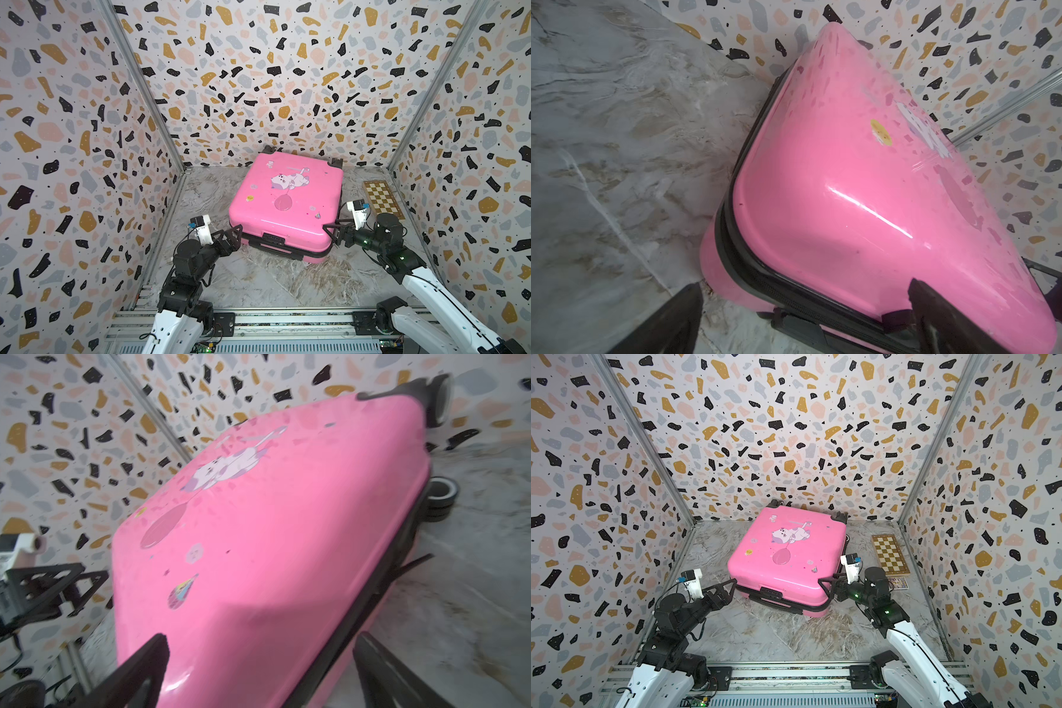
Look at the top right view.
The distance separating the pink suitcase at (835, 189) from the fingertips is 2 inches.
